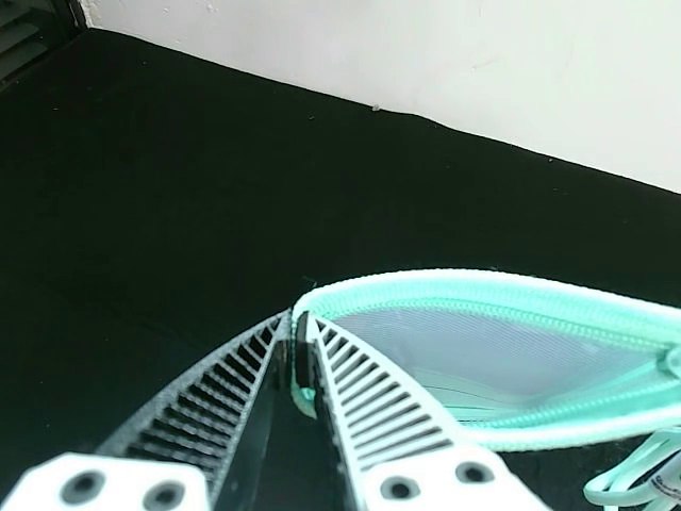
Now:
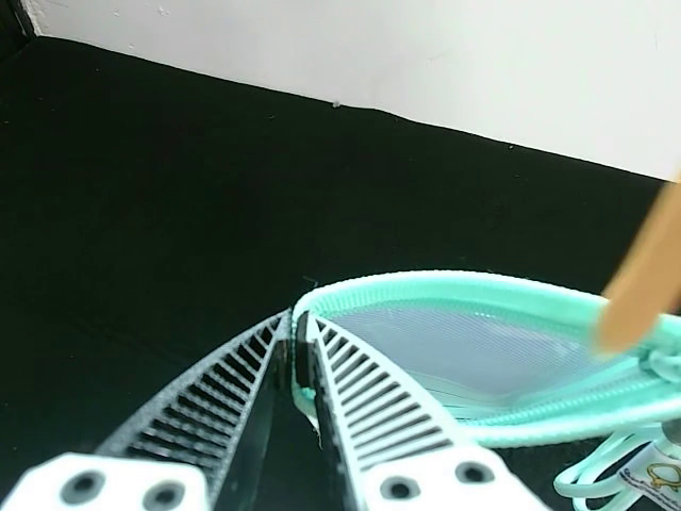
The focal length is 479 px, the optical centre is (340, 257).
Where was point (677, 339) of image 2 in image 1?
out of view
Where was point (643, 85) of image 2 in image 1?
out of view
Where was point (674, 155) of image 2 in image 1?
out of view
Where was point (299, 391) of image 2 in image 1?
on the gripper
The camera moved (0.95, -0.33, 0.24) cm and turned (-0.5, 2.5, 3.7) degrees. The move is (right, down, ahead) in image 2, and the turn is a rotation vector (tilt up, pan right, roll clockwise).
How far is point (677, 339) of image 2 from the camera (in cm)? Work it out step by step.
Same point in image 1: out of view, so can't triangulate
Depth by eye: about 14.3 cm
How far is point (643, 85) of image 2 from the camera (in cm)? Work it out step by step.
Same point in image 1: out of view, so can't triangulate
Depth by eye: about 47.4 cm
